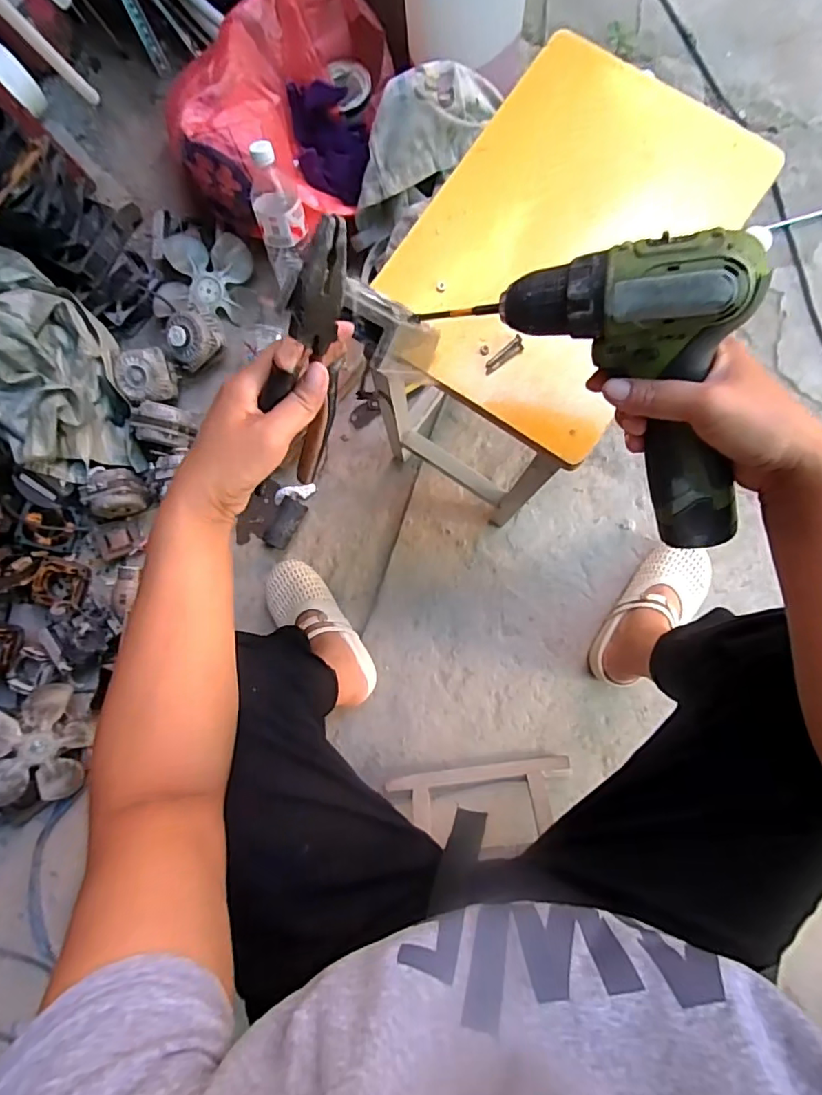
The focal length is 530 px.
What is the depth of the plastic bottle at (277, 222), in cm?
80.3
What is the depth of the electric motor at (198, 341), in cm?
87.1
